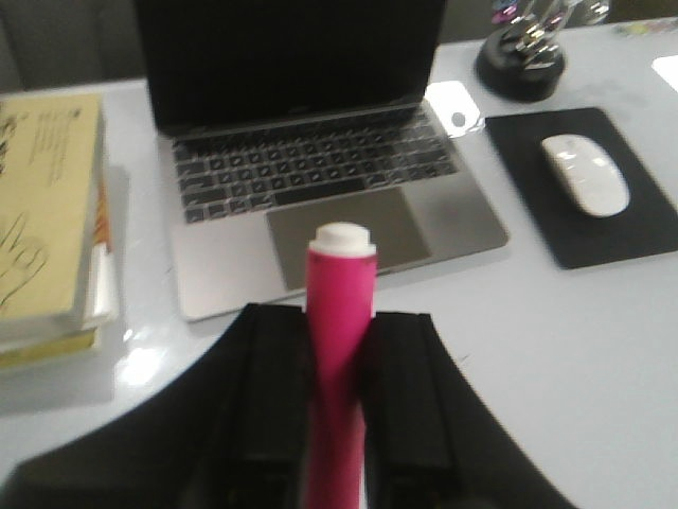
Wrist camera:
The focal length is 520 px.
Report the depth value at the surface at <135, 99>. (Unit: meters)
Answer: Approximately 0.560 meters.
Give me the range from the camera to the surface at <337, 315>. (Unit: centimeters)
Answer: Approximately 10.6 centimeters.
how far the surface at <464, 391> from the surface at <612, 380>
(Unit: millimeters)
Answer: Approximately 411 millimeters.
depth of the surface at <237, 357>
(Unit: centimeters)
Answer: Approximately 9.5 centimeters.
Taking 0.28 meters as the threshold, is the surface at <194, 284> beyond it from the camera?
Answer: Yes.
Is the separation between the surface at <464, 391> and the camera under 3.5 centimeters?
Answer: No.
